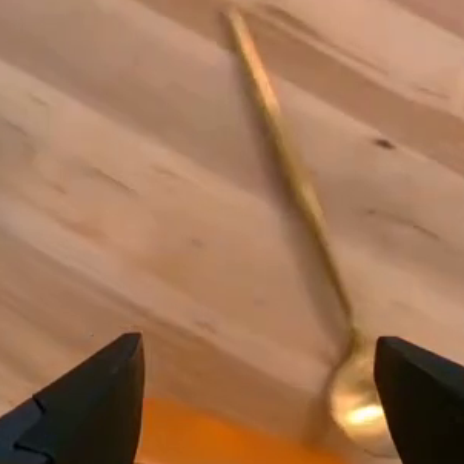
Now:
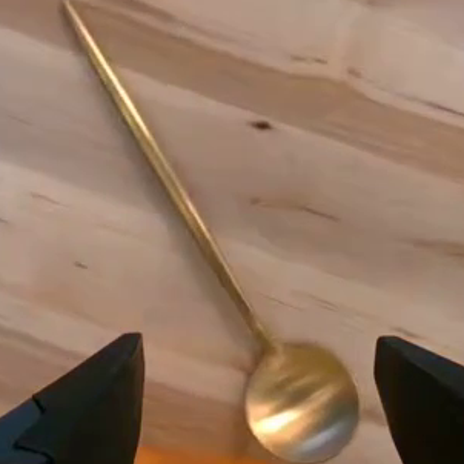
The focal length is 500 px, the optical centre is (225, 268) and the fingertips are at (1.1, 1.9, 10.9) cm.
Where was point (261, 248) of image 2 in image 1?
[369, 254]
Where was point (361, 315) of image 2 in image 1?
[449, 329]
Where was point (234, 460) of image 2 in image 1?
[308, 447]
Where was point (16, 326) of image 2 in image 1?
[119, 289]
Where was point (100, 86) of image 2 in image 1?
[244, 83]
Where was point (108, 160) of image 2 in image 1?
[236, 149]
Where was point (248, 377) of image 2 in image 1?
[333, 370]
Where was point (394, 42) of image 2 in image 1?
out of view
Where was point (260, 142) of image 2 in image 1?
[381, 158]
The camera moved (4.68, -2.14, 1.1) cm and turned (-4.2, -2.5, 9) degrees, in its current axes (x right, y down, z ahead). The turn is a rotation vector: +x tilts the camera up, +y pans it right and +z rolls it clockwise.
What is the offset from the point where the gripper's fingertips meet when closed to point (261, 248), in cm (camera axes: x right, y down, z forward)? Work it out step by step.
In image 1: (369, 254)
Lens distortion: small
With the camera's turn undone = (369, 254) rotated by (4.2, 2.5, -9) degrees = (387, 192)
Disparity in x = 387 − 261 = 126 px
Pixels from centre = 387 − 225 = 162 px
Depth = (focal length × move right − pixels from centre × move ahead) ÷ disparity = (500 × 4.68 − 162 × 1.1) ÷ 126 = (2340 − 178.2) ÷ 126 = 2161.8 ÷ 126 = 17.2 cm
Right of the camera = (x − centre x) × depth ÷ focal length = (261 − 225) × 17.2 ÷ 500 = 1.2 cm
Down from the camera = (y − centre y) × depth ÷ focal length = (248 − 268) × 17.2 ÷ 500 = -0.7 cm
From the fingertips = (right, down, depth) − fingertips = (1.2, -0.7, 17.2) − (1.1, 1.9, 10.9) = (0.1, -2.6, 6.3) cm
Between the fingers? no
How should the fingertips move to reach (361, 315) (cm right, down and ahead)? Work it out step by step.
In image 1: (449, 329)
Lens distortion: small
With the camera's turn undone = (449, 329) rotated by (4.2, 2.5, -9) degrees = (479, 255)
Disparity in x = 479 − 361 = 118 px
Pixels from centre = 479 − 225 = 254 px
Depth = (focal length × move right − pixels from centre × move ahead) ÷ disparity = (500 × 4.68 − 254 × 1.1) ÷ 118 = (2340 − 279.4) ÷ 118 = 2060.6 ÷ 118 = 17.5 cm
Right of the camera = (x − centre x) × depth ÷ focal length = (361 − 225) × 17.5 ÷ 500 = 4.8 cm
Down from the camera = (y − centre y) × depth ÷ focal length = (315 − 268) × 17.5 ÷ 500 = 1.6 cm
From the fingertips = (right, down, depth) − fingertips = (4.8, 1.6, 17.5) − (1.1, 1.9, 10.9) = (3.7, -0.3, 6.6) cm
Between the fingers? no
